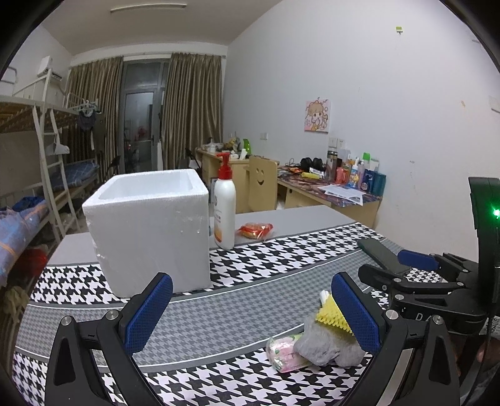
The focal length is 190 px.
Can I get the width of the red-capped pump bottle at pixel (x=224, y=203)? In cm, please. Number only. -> 4.6
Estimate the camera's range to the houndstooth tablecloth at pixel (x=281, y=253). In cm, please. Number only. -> 41.1
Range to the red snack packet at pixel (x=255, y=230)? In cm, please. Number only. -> 45.4
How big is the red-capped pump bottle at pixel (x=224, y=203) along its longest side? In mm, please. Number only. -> 198
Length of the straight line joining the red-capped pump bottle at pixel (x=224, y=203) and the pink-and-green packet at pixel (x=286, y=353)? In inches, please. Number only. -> 10.9
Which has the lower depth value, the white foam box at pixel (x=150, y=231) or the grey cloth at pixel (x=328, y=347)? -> grey cloth
